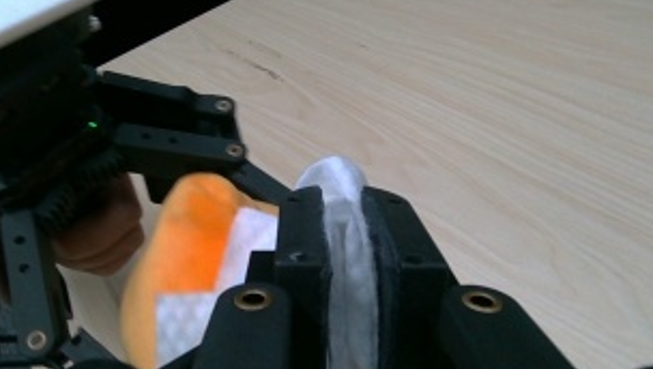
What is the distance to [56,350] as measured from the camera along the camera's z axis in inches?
5.11

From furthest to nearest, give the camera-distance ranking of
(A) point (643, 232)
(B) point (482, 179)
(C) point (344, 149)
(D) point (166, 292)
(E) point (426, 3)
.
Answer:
(E) point (426, 3)
(C) point (344, 149)
(B) point (482, 179)
(A) point (643, 232)
(D) point (166, 292)

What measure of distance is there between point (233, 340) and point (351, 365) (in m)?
0.033

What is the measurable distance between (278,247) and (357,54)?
1.212ft

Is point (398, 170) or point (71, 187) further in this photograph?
point (398, 170)

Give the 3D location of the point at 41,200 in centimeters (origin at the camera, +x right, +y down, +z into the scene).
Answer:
(-9.9, 0.6, 15.5)

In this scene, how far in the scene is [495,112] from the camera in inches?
13.21

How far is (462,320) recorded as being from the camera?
0.216ft

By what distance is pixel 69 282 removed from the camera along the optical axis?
28.3 centimetres

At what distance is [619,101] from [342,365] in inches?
12.51

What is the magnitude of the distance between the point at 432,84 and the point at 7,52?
30.2cm

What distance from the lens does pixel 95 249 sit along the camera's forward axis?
19.7cm

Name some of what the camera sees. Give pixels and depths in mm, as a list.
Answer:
- white wipe (344, 256): 90 mm

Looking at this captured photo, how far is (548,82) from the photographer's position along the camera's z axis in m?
0.351

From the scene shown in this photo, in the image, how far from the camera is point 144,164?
174mm

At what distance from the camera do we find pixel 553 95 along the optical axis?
1.113ft

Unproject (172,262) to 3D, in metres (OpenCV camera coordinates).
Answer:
(-0.043, 0.022, 0.128)

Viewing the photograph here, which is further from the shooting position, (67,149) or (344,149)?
(344,149)
